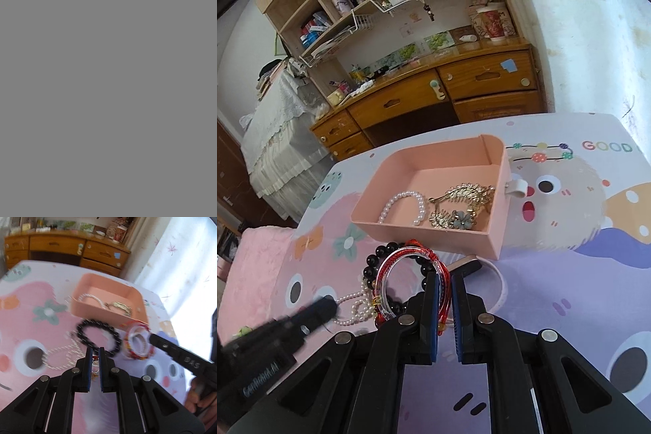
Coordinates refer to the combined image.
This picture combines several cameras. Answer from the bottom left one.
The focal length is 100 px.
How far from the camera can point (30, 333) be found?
155 millimetres

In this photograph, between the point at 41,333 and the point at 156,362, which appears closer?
the point at 41,333

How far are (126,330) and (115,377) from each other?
0.187 m

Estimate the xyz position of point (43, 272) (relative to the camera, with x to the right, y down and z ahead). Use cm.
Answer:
(-21.3, -17.8, 25.7)

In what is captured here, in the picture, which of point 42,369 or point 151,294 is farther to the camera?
point 151,294

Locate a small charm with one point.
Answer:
[95,359]

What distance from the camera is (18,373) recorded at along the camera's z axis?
10.9 cm

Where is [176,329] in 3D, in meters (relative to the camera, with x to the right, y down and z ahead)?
(0.285, 0.018, 0.362)

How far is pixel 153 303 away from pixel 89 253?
2.015ft

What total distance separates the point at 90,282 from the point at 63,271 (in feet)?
0.383

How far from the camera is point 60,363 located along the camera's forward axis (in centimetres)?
15.4

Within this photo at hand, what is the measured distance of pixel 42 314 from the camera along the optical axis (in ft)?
0.612

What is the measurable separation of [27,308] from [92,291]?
184 millimetres

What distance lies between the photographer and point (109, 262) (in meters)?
0.709

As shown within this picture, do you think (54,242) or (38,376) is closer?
(38,376)

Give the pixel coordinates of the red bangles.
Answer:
(138, 340)

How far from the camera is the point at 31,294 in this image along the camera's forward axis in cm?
20.0

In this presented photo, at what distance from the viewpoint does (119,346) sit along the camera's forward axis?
0.208 m

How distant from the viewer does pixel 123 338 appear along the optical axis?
0.780 ft
